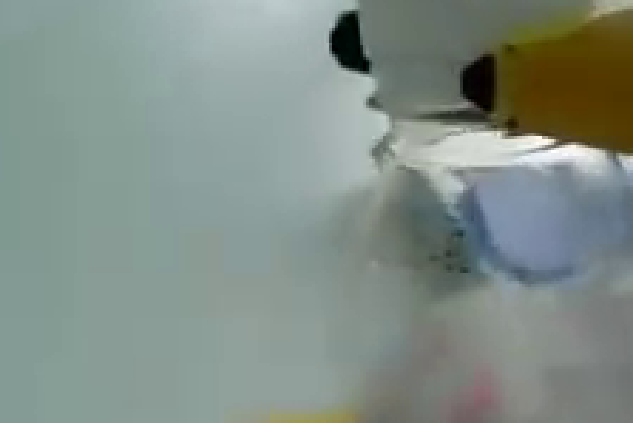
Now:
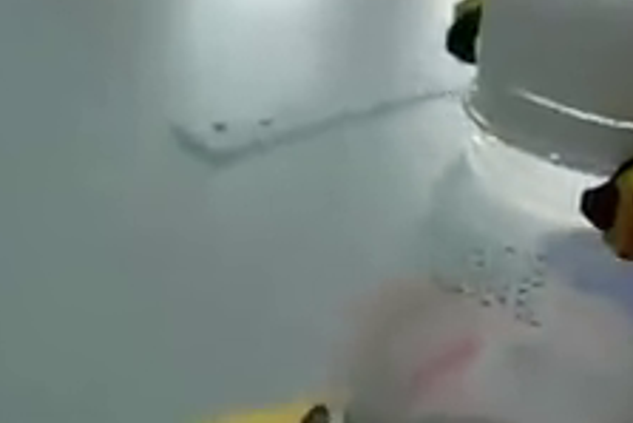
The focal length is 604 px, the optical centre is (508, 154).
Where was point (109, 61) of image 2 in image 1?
out of view
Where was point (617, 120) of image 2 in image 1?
moved
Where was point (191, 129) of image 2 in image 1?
out of view
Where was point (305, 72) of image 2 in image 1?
out of view
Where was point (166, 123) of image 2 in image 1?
out of view
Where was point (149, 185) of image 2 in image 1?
out of view
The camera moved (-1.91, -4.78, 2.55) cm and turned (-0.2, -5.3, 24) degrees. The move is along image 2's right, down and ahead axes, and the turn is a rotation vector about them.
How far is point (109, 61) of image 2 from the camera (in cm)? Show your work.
In image 1: out of view, so can't triangulate
Estimated depth ≈ 44.0 cm
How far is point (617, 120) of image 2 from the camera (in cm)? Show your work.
In image 1: it moved, so can't triangulate
Estimated depth ≈ 7.0 cm
